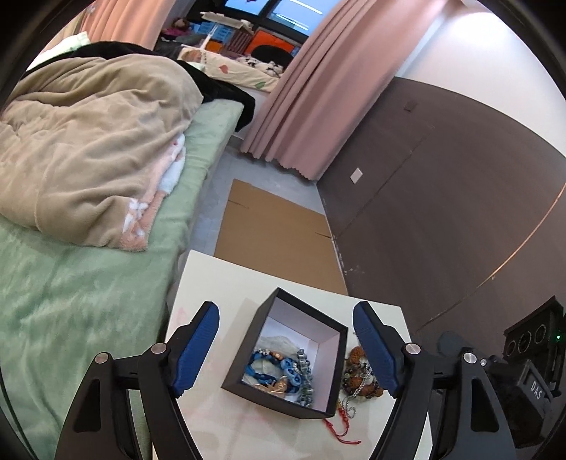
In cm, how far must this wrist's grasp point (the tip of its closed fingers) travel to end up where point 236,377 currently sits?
8.9

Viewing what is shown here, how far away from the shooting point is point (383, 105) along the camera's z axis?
1208mm

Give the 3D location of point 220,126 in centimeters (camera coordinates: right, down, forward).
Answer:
(-21.5, -40.4, 63.4)

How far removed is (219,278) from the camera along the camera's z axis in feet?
0.89

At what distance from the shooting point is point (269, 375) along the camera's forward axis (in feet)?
0.67

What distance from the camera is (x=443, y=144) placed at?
0.73 metres

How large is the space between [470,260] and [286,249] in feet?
2.72

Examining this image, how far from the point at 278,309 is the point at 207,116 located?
2.361 feet

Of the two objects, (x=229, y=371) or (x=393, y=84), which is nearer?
(x=229, y=371)

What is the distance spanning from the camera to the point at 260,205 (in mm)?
1218

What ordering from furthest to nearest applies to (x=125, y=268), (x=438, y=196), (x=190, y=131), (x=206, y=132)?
(x=438, y=196)
(x=206, y=132)
(x=190, y=131)
(x=125, y=268)

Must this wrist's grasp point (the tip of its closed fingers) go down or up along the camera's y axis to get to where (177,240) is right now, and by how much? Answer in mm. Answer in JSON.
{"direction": "up", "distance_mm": 43}

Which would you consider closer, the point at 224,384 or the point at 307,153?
the point at 224,384

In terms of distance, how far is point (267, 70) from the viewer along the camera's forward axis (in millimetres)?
1152

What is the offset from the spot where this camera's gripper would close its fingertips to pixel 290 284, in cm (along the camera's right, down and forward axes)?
(1.0, 2.4, 19.9)

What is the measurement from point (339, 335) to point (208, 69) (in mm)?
1655

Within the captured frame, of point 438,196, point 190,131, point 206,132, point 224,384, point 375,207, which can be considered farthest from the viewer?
point 375,207

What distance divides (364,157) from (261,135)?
723 millimetres

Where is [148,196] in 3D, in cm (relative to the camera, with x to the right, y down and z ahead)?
(-20.1, -7.3, 27.2)

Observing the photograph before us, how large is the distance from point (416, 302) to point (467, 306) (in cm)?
22.4

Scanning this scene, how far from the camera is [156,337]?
19.2 cm

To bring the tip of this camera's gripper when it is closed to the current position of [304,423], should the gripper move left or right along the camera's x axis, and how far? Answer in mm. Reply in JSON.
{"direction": "right", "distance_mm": 23}

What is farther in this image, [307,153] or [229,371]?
[307,153]

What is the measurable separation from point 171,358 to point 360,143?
63.70 inches

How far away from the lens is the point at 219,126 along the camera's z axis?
631 mm

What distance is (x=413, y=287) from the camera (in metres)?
0.74

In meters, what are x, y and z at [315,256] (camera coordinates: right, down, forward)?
(0.167, 0.054, 1.165)
